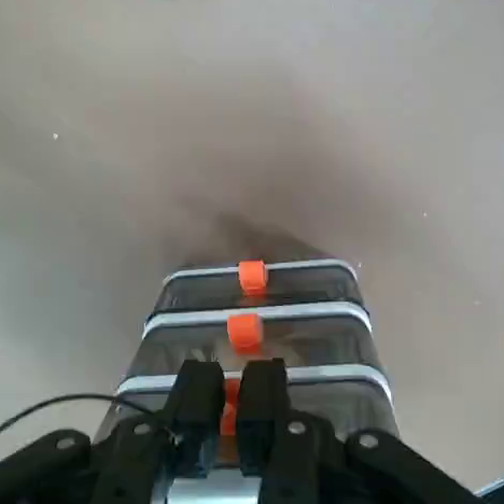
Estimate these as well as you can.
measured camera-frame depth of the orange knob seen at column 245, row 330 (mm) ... 205
